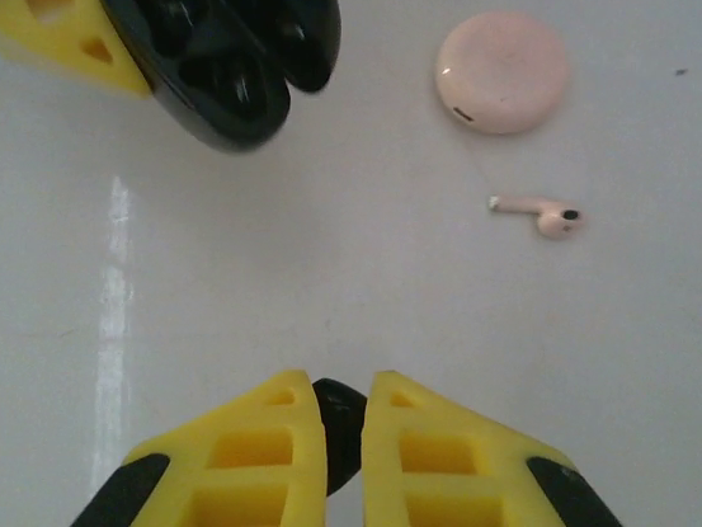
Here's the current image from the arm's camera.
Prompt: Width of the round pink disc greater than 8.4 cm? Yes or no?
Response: No.

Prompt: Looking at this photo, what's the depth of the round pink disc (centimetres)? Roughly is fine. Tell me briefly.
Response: I'd say 19 cm.

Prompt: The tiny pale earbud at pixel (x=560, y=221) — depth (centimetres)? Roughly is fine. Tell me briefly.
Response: Depth: 17 cm.

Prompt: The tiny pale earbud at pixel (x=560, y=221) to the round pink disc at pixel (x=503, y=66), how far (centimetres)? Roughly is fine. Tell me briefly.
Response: They're about 6 cm apart.

